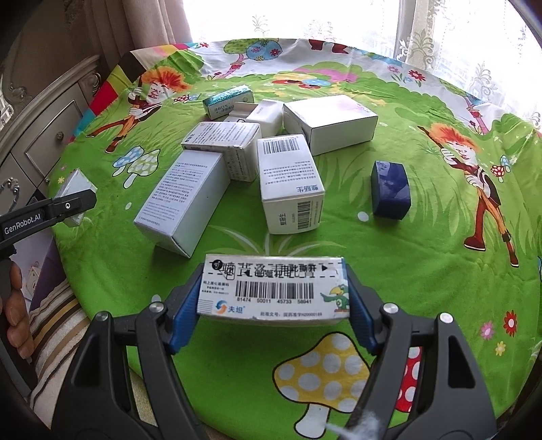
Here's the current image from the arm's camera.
what is distance of the barcode box at column 292, row 190 to the camera
I need it in centimetres.
12.8
Can I get the width of the barcode box at column 292, row 190? I need it in centimetres.
3.9
Before I go further, how long is the barcode box at column 292, row 190? I need it in centimetres.
7.7
